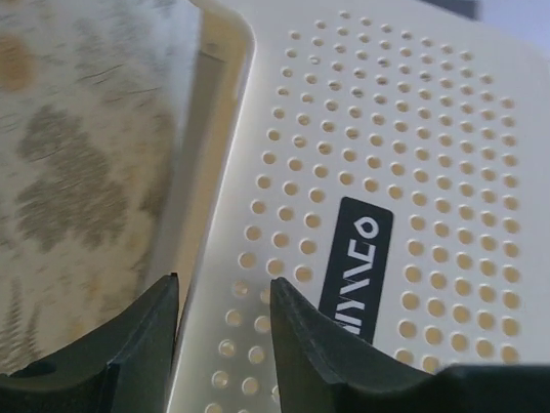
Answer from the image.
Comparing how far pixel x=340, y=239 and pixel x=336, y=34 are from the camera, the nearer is pixel x=340, y=239.
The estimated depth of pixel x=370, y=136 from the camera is 18.1 cm.
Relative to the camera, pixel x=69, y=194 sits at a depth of 28.2 cm.
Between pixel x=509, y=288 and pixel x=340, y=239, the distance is 6.6 cm.
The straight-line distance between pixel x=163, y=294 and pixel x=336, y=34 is 13.6 cm.
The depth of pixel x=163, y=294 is 11.5 cm.
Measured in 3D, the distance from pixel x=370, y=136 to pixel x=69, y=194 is 20.3 cm.
